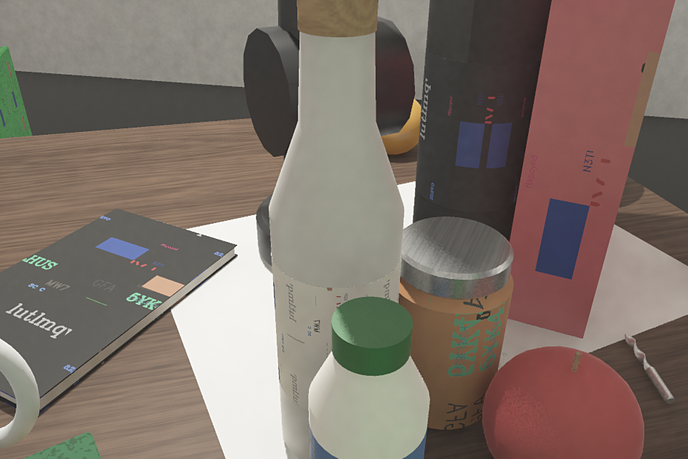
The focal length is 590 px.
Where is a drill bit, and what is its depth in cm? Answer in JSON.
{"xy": [651, 371], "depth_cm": 36.4}
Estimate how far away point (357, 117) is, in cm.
22.9
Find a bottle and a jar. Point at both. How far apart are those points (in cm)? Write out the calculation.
Bottle: at (369, 387), depth: about 21.5 cm
Jar: at (456, 311), depth: about 28.3 cm
Gap in the image plane: about 4.8 cm
Depth gap = 28.3 - 21.5 = 6.8 cm
Straight-line distance = sqrt(gap in the image plane^2 + depth gap^2) = sqrt(4.8^2 + 6.8^2) = 8.3 cm
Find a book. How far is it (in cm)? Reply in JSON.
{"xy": [98, 295], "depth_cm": 41.8}
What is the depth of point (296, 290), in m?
0.26
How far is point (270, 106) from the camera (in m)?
0.41
